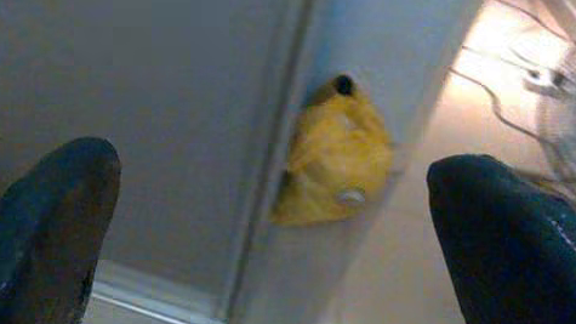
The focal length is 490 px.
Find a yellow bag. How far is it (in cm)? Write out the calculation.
Location: (341, 154)
Endpoints: (323, 221), (358, 88)
Size in pixels = √((358 - 323)² + (221 - 88)²) = 138 px
True size ≈ 29.6 cm
Depth = focal length × true size / size in pixels = 490 × 29.6 / 138 = 105.1 cm
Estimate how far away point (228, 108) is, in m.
0.602
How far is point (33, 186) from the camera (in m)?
0.075
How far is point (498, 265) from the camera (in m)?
0.077
